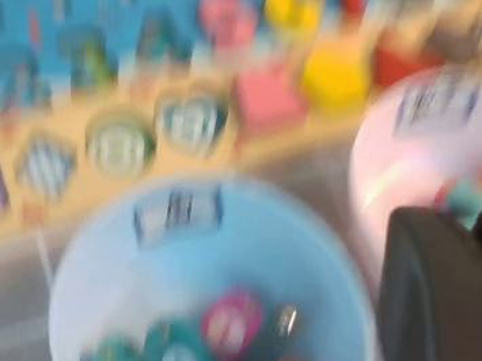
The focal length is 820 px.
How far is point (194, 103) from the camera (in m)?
0.45
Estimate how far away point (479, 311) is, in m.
0.08
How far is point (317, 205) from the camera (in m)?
0.41
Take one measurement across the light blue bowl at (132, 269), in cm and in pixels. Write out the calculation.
Real size: about 12.3 cm
Edges: (53, 293), (364, 293)
Size in the image = 364 - 53 = 311 px
